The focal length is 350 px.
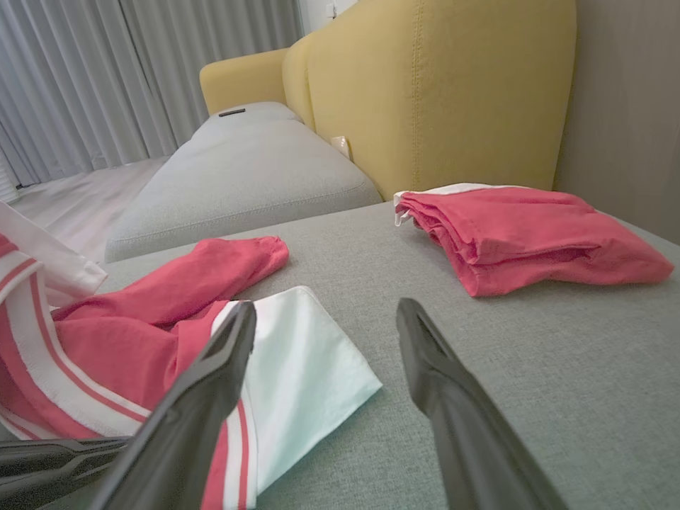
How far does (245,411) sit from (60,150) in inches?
166.49

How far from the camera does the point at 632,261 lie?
254 mm

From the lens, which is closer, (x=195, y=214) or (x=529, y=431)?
(x=529, y=431)

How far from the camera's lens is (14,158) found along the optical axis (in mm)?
3193

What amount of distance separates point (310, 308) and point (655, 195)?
59.3 cm

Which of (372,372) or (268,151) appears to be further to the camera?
(268,151)

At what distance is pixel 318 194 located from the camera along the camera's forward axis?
0.675 m

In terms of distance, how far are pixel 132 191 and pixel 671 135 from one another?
2.664 m

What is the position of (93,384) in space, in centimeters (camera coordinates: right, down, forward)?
(-14.4, 7.5, 18.9)

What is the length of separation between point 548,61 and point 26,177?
4.400 meters

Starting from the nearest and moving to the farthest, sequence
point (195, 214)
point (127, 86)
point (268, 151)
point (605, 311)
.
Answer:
1. point (605, 311)
2. point (195, 214)
3. point (268, 151)
4. point (127, 86)

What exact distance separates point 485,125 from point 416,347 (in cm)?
60.9

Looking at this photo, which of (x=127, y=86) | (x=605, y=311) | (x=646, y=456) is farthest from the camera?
(x=127, y=86)

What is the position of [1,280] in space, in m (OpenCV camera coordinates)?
(-0.191, 0.014, 0.180)

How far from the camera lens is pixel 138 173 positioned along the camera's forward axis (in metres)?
2.860

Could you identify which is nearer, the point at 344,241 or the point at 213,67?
the point at 344,241

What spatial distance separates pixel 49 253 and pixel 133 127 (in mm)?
3805

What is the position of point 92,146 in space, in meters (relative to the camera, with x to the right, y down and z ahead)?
(-2.423, -1.069, 3.328)

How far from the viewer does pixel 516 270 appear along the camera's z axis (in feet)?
0.846

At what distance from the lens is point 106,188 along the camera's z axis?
8.523 feet

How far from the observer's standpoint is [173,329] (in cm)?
21.4

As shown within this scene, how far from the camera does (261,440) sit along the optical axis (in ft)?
0.550

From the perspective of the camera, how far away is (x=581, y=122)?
2.042 feet
